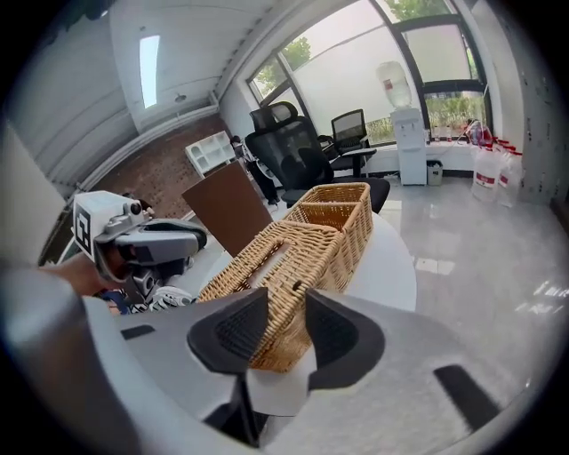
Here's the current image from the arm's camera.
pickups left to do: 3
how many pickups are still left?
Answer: there are 3 pickups left.
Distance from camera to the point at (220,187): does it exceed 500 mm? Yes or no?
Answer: No.
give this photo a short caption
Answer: wicker basket on a white table
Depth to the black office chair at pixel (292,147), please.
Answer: Roughly 848 mm.
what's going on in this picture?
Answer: a gripper is reaching toward a woven basket on a round white table in an office, with black chairs and a water dispenser by the windows behind it.
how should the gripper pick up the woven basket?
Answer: grip it gently by a rim or side wall and keep it level so the wicker doesn't get crushed.
